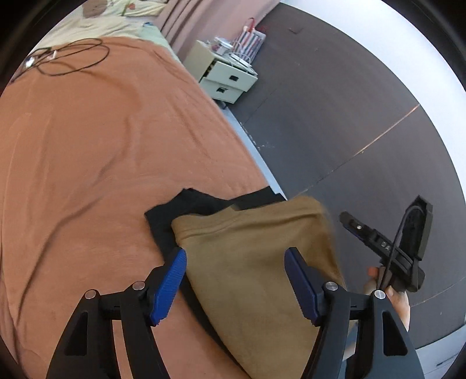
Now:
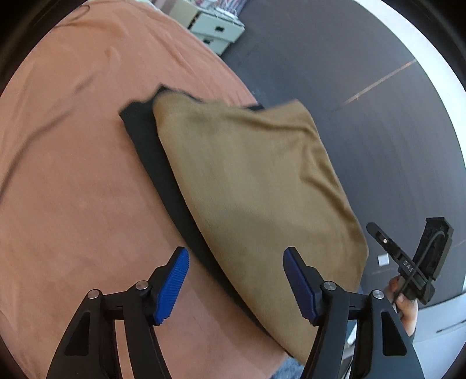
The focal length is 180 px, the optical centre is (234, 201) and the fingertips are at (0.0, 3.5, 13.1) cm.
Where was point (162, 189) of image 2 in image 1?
[185, 287]
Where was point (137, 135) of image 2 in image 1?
[161, 238]
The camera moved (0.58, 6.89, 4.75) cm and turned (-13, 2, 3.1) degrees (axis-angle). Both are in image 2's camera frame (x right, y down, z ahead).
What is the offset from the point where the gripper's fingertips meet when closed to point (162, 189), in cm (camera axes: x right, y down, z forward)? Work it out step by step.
Match in image 1: (185, 287)
Lens distortion: too large to triangulate
Depth by eye ≈ 15.7 cm
Right of the camera ≈ -6.6 cm
Down from the camera ≈ -1.2 cm
From the fingertips = (right, down, depth) − fingertips = (-6.6, -1.2, 15.7) − (0.0, 3.5, 13.1) = (-6.6, -4.7, 2.6) cm
Between the fingers? no
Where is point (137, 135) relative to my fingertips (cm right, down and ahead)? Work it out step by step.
Match in image 1: (161, 238)
Lens distortion: too large to triangulate
Depth by eye ≈ 15.4 cm
Right of the camera ≈ -9.8 cm
Down from the camera ≈ -6.7 cm
From the fingertips = (right, down, depth) − fingertips = (-9.8, -6.7, 15.4) − (0.0, 3.5, 13.1) = (-9.8, -10.2, 2.3) cm
Between the fingers? no
